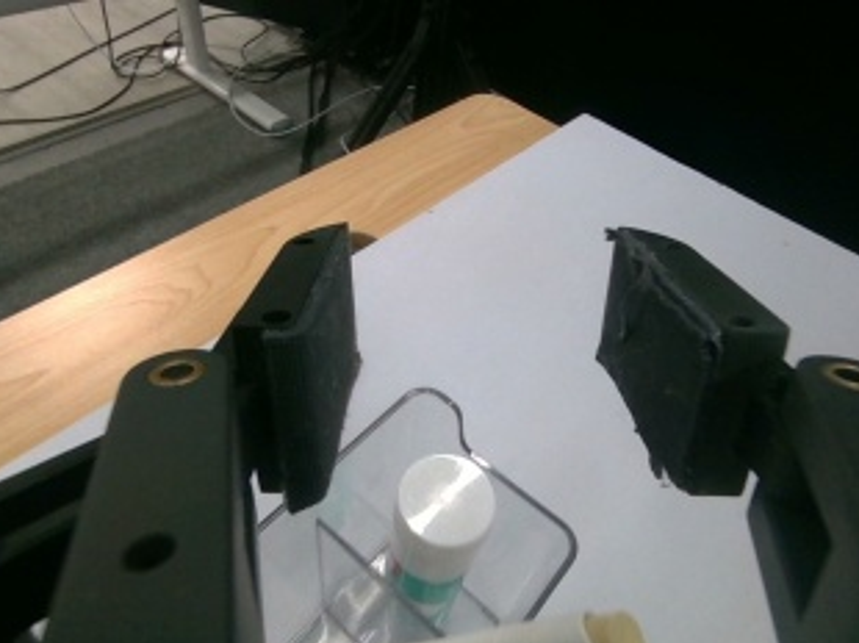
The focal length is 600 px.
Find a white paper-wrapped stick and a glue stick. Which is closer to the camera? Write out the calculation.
White paper-wrapped stick: pixel (588, 638), depth: about 11.2 cm
Glue stick: pixel (441, 519), depth: about 15.1 cm
Compare the depths: 11.2 < 15.1
Closer: white paper-wrapped stick
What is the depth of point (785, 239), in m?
0.42
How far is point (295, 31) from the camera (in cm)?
188.0
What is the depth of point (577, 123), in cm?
48.2
